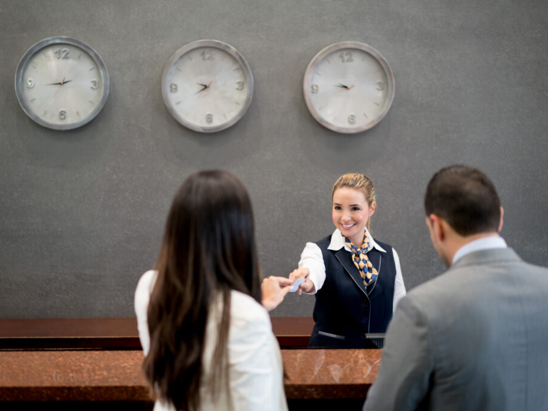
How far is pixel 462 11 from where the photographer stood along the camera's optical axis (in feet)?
10.3

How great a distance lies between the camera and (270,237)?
10.3 feet

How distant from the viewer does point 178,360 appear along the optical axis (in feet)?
3.05

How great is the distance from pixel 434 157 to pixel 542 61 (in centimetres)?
93

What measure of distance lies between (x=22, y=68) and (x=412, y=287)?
9.26 ft

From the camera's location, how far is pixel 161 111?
3.07m

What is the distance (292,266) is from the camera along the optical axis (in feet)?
10.4

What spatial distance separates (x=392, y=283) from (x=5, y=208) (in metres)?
2.45

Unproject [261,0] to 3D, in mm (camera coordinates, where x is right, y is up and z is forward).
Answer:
(-80, 1284, 3061)

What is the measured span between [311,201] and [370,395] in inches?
85.6

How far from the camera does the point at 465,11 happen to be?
3.13m

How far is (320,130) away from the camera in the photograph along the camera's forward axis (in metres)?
3.11

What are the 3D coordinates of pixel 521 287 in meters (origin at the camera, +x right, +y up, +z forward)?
(0.48, -0.16, 0.96)

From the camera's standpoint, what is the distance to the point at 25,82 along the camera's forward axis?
3.00m

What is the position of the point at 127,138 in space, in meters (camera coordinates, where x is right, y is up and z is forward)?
(-0.93, 0.42, 3.08)

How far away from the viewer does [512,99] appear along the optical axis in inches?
125

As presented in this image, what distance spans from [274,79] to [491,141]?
4.77 feet

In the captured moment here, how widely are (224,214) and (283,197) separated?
217 centimetres
